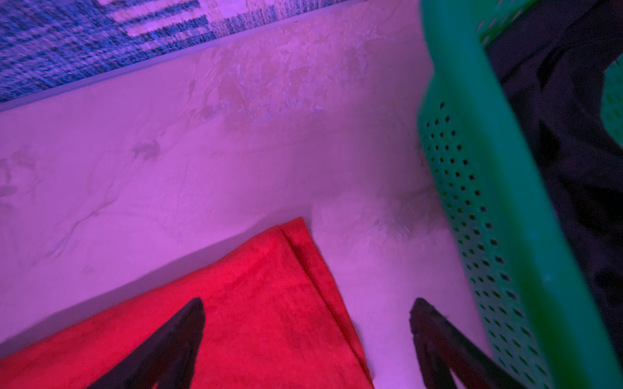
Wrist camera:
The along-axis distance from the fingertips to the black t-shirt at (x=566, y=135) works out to 1.6 inches.
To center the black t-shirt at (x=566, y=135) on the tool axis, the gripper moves 4.9 inches to the right and 2.5 inches up.
